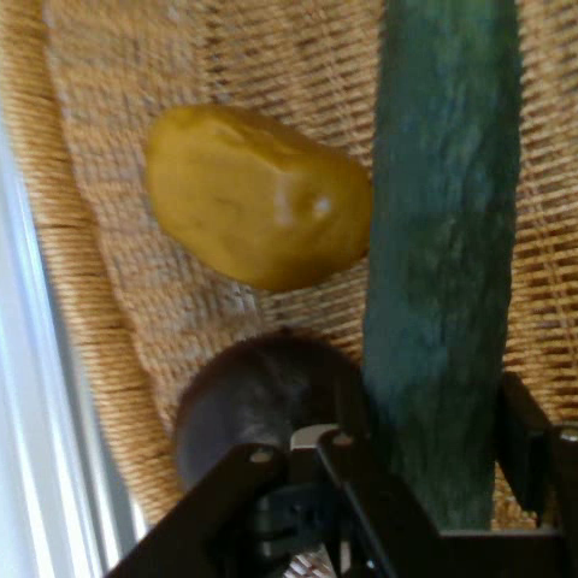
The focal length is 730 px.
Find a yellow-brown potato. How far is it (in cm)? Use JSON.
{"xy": [254, 194], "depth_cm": 25.7}
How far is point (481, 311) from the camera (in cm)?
15.7
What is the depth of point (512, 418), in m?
0.154
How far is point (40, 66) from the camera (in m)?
0.278
